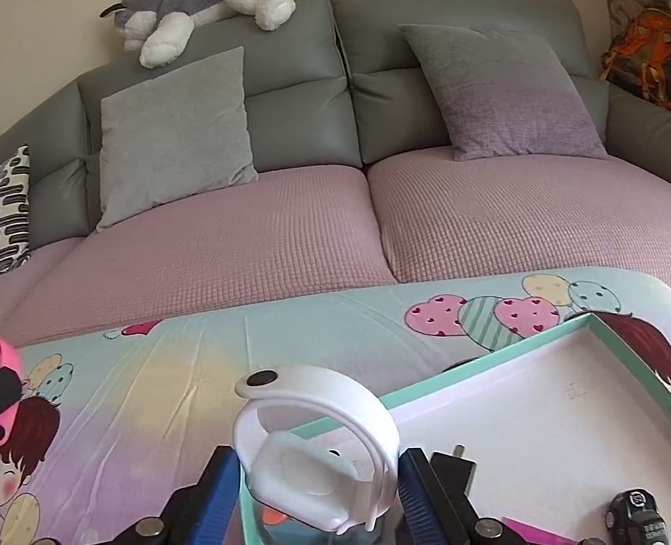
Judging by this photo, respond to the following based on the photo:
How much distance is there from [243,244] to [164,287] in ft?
0.423

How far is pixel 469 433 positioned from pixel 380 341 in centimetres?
11.4

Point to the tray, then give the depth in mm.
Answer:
(636,367), 212 mm

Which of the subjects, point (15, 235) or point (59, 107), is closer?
point (15, 235)

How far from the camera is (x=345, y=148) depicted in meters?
0.907

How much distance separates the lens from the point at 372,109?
87.5cm

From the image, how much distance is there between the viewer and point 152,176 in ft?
2.496

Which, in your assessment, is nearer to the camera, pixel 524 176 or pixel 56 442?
pixel 56 442

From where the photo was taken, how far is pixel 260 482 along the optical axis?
11.2 cm

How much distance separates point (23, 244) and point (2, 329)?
46.1 centimetres

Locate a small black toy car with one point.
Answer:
[637, 528]

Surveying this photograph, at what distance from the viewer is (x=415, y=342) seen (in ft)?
1.006

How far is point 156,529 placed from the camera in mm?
60

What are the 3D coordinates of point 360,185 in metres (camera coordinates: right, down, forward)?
(0.053, -0.185, 0.789)

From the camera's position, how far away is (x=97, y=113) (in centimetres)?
94.3

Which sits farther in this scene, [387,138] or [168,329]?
[387,138]

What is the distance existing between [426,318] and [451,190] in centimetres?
32.5

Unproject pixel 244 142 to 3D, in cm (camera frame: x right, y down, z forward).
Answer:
(-19.7, -30.1, 80.7)

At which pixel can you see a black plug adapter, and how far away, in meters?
[453,469], 0.169 meters

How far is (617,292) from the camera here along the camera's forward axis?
31.6 cm
